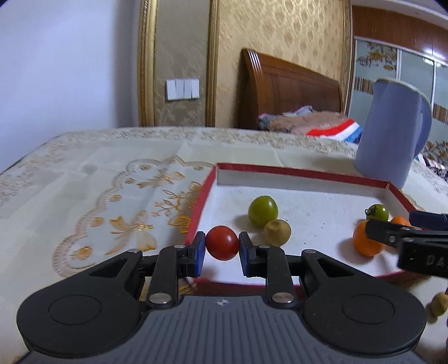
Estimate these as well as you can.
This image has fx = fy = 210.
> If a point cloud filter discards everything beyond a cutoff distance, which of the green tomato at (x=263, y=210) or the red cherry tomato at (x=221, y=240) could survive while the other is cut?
The red cherry tomato
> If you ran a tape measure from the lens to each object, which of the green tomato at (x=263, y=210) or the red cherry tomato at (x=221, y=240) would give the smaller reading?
The red cherry tomato
